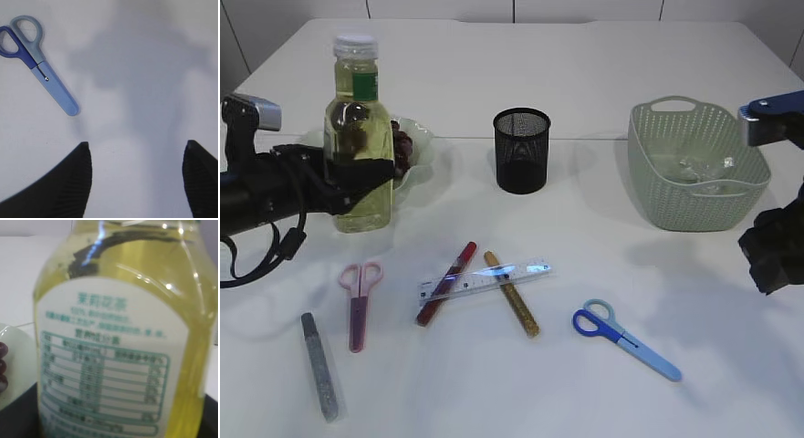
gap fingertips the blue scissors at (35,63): 18 centimeters.
